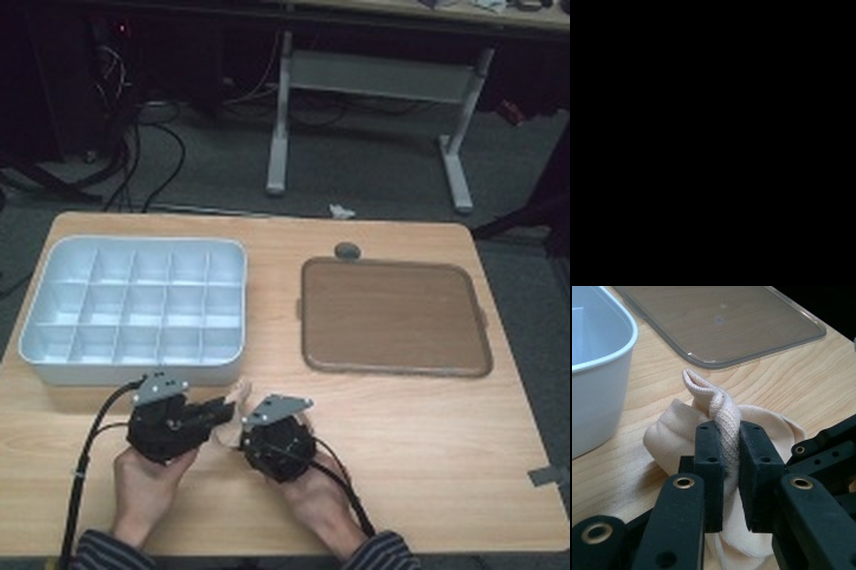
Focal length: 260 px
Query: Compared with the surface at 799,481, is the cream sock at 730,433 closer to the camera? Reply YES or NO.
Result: NO
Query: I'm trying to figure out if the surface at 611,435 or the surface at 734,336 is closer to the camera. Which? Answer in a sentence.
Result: Between the surface at 611,435 and the surface at 734,336, the one more in the foreground is the surface at 611,435.
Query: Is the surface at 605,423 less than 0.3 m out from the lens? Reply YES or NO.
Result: YES
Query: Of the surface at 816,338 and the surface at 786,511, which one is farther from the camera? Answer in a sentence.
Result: Ranking the surface at 786,511 and the surface at 816,338 by depth, the farther comes out as the surface at 816,338.
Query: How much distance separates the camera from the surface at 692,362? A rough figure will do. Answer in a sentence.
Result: From the viewpoint of this photo, the surface at 692,362 is 0.26 m away.
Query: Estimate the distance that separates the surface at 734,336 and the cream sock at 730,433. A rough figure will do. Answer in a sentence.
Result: As the crow flies, the surface at 734,336 to the cream sock at 730,433 is 0.26 m.
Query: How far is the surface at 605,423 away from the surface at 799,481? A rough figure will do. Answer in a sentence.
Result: Between the surface at 605,423 and the surface at 799,481, the distance is 0.12 m.
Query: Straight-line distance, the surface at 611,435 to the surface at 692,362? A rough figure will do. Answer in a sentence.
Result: As the crow flies, the surface at 611,435 to the surface at 692,362 is 0.12 m.
